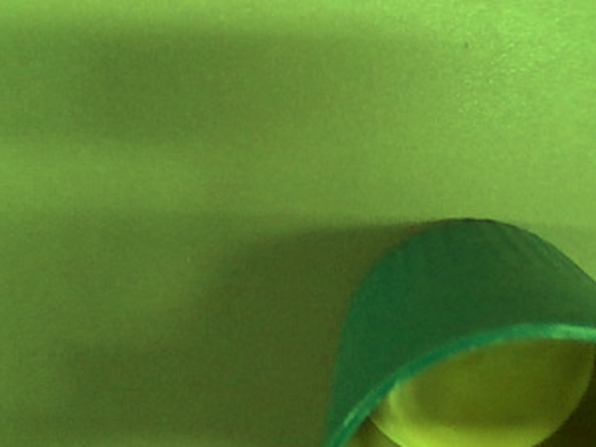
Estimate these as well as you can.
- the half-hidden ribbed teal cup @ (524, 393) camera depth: 220 millimeters
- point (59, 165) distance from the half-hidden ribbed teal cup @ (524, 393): 146 millimeters
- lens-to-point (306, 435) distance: 233 millimeters
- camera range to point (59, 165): 222 millimeters
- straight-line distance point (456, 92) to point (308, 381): 94 millimeters
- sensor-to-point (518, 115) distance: 207 millimeters
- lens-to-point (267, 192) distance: 219 millimeters
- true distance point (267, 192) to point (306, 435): 74 millimeters
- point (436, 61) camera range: 207 millimeters
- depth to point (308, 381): 230 millimeters
